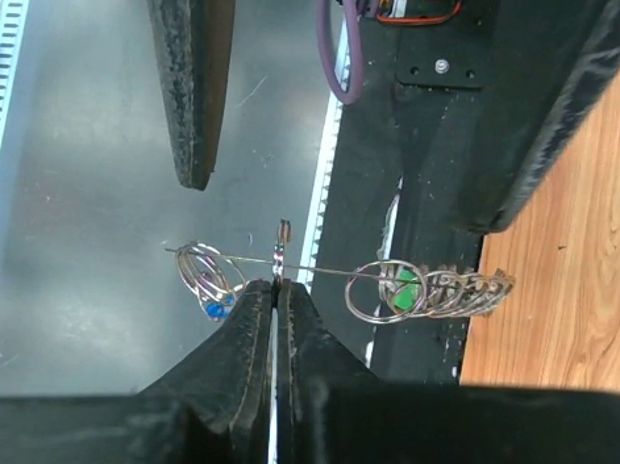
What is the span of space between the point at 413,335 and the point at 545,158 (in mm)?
345

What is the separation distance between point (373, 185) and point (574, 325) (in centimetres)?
16.9

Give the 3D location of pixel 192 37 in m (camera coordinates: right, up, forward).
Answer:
(-0.016, 0.027, 0.076)

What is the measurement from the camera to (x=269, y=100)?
0.470 m

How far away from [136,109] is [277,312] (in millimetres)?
438

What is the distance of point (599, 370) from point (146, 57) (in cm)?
44.3

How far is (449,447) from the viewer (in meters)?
0.033

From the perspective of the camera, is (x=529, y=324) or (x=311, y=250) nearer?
(x=529, y=324)

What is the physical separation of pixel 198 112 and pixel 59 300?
492 mm

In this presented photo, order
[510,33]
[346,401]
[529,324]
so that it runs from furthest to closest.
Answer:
[529,324] > [510,33] > [346,401]

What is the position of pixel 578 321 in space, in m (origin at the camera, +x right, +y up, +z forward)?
(0.181, -0.060, 0.393)

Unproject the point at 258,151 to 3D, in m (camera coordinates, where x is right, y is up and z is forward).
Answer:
(-0.043, 0.067, 0.468)

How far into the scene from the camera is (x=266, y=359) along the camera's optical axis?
0.303 ft

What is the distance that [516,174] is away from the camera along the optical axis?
0.299 ft

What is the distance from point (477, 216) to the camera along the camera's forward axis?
10.3 centimetres

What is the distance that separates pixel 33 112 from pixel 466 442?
60.1cm

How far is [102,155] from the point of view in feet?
1.693

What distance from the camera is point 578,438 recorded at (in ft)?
0.109

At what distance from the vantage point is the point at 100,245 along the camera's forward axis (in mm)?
509

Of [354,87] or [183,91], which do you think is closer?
[183,91]

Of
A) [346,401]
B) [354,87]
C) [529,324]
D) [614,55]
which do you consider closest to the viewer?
[346,401]

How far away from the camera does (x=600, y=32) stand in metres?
0.074

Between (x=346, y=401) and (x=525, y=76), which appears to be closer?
(x=346, y=401)
